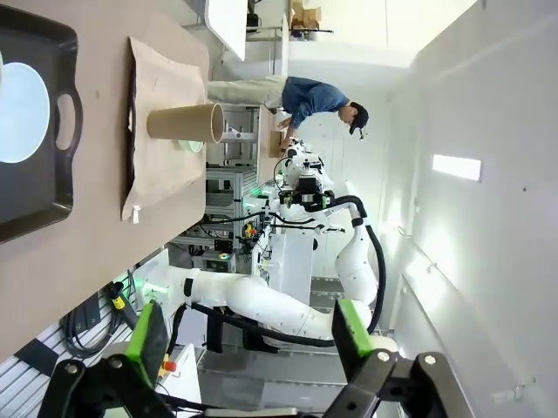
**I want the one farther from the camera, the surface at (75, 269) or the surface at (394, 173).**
surface at (394, 173)

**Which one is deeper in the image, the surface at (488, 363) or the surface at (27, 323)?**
surface at (488, 363)

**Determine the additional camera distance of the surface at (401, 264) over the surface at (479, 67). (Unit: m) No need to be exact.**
2.1

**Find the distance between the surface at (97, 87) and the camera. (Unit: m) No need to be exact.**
0.5

